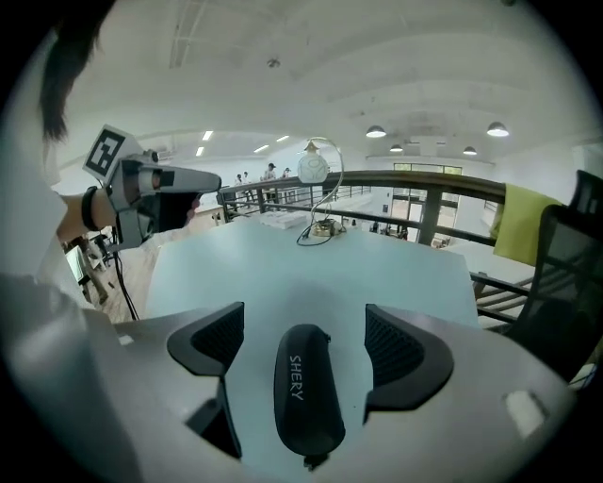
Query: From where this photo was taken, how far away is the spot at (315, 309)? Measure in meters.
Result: Looks like 0.250 meters.
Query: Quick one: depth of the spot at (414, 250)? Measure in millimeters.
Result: I'd say 407 millimeters.
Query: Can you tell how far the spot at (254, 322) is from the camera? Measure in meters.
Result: Maybe 0.228 meters.
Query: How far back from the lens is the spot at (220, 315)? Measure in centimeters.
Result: The spot at (220, 315) sits about 6.2 centimeters away.
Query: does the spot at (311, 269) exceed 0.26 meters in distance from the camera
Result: Yep
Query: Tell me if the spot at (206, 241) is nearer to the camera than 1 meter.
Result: Yep
